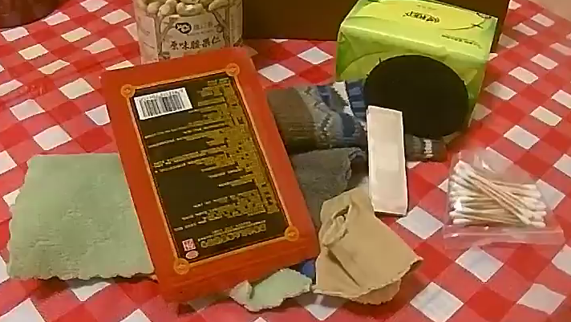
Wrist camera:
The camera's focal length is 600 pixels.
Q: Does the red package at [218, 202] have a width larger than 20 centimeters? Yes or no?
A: no
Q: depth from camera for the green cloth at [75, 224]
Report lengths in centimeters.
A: approximately 36.9 centimeters
